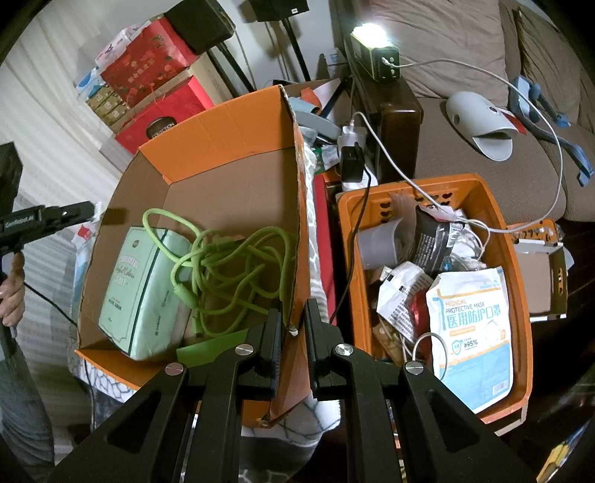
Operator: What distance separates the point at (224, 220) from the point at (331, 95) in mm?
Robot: 517
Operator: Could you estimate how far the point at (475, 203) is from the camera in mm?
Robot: 256
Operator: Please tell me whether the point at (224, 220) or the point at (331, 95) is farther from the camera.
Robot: point at (331, 95)
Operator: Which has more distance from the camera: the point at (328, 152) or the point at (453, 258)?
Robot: point at (328, 152)
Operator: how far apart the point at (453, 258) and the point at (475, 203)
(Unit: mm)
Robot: 104
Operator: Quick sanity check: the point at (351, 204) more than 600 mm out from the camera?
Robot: Nope.
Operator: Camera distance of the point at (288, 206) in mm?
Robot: 265
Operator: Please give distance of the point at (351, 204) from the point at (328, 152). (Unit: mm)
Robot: 234
